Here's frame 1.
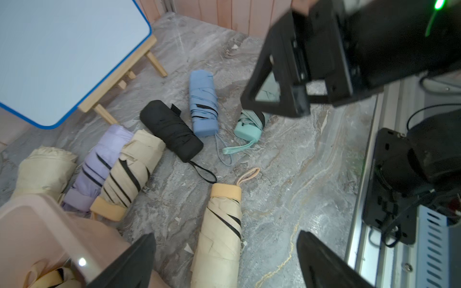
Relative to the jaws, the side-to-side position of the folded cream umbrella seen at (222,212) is 7 mm to the left.
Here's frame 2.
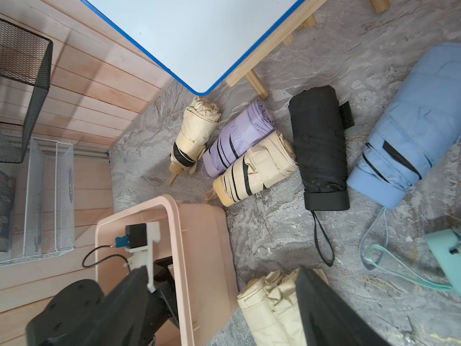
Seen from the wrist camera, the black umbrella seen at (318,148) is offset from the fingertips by 124 mm to the right.
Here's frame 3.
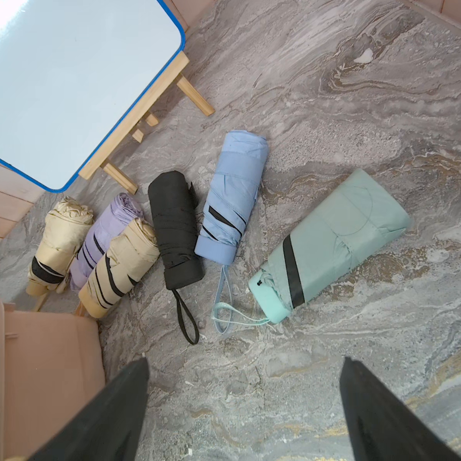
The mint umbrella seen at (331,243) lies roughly 176 mm from the fingertips.
